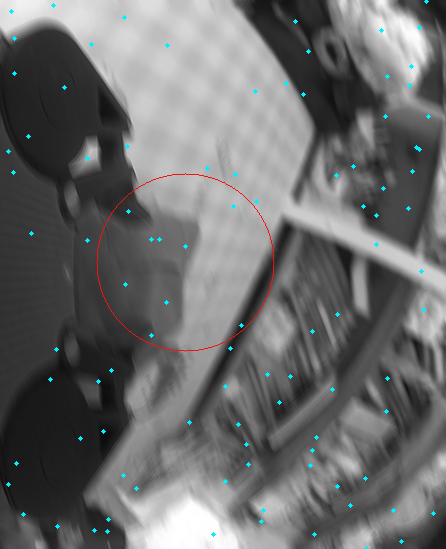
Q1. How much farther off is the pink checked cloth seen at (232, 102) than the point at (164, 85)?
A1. 7.2 centimeters.

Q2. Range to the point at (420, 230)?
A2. 42.9 centimeters.

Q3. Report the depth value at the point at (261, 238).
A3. 49.1 centimeters.

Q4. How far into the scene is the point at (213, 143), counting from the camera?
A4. 28.8 centimeters.

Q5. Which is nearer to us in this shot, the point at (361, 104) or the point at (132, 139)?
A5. The point at (132, 139).

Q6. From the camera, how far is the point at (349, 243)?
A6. 43.5 centimeters.

